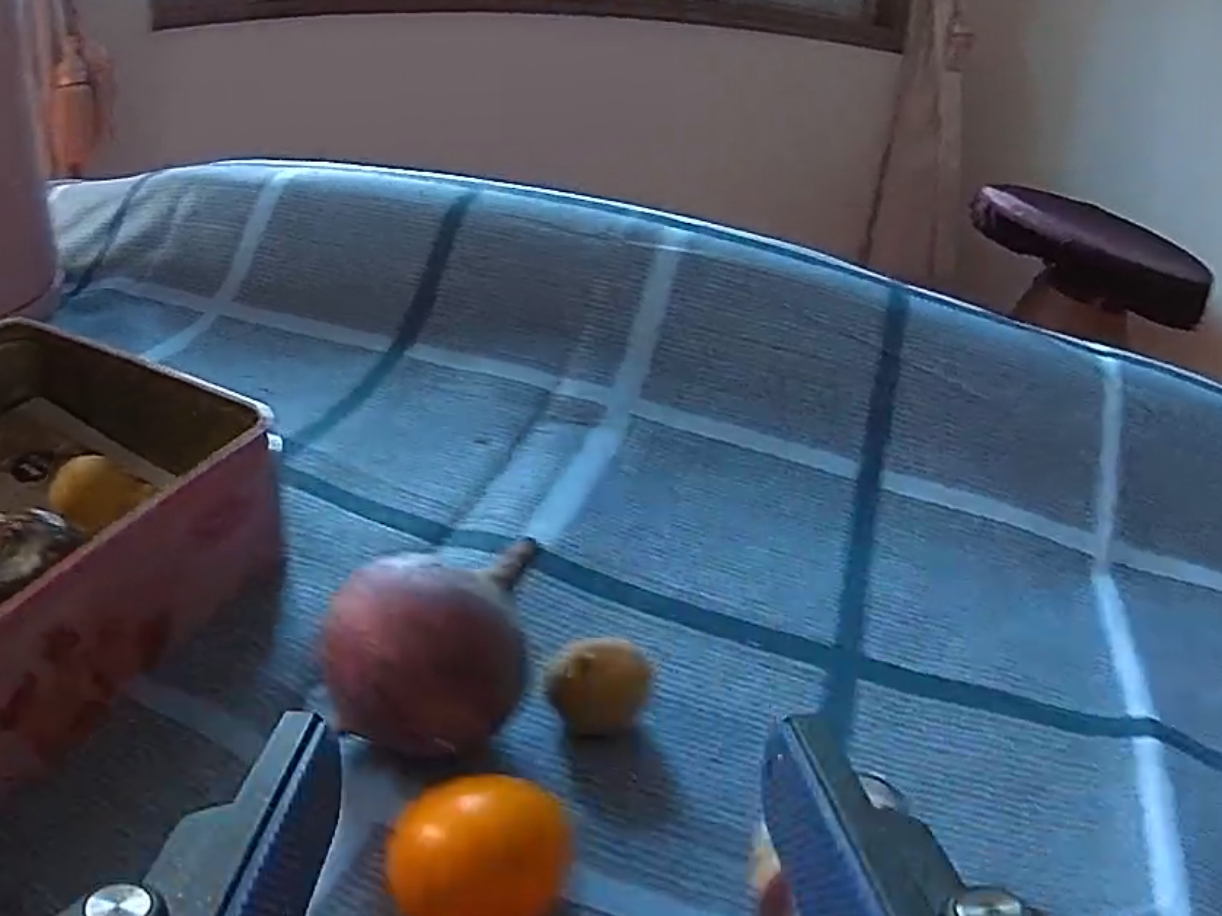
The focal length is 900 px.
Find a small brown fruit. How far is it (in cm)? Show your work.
Location: (600, 683)
Edge pixels: (600, 638), (600, 739)
Apparent size = 739 - 638 = 101 px
Real size ≈ 2.6 cm
Distance = focal length × real size / apparent size = 900 × 2.6 / 101 = 23.2 cm
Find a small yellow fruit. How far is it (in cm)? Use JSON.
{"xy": [99, 487], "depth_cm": 25.8}
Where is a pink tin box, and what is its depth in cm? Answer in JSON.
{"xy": [70, 661], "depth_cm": 19.5}
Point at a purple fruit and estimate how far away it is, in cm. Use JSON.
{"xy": [423, 654], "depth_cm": 18.8}
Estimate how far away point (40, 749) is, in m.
0.191
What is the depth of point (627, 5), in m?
1.402
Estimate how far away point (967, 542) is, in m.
0.309
